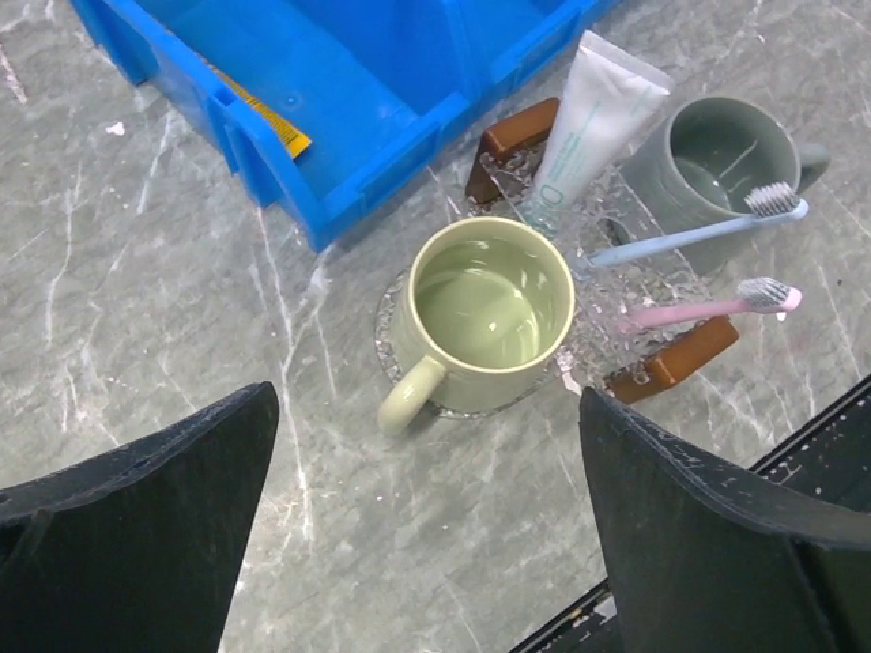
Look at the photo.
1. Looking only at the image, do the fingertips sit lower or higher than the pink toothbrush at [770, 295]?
Lower.
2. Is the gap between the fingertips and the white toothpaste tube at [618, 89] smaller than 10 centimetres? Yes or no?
No.
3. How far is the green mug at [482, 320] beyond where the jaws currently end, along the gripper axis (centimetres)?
17.8
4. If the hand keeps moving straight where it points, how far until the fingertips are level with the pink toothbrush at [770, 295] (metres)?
0.077
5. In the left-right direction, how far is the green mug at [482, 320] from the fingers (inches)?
1.0 right
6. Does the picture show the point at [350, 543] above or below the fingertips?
Below.
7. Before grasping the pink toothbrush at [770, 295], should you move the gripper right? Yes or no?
Yes.
